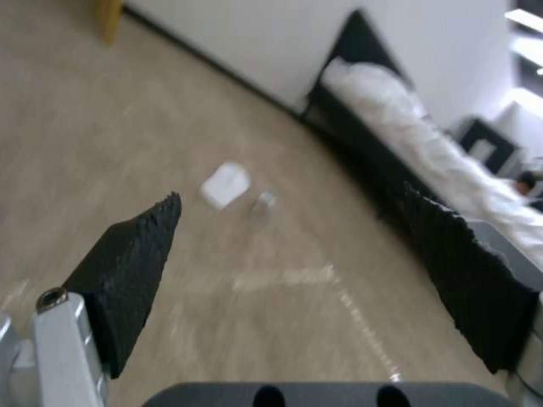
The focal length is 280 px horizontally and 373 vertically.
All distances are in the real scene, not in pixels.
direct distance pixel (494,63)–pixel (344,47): 10 ft
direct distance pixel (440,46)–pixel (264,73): 7 ft
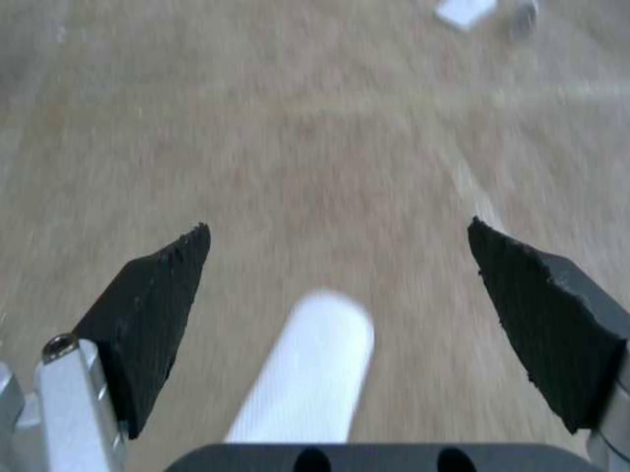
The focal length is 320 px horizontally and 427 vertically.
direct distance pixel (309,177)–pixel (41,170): 1 ft
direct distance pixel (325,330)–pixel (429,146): 1 ft
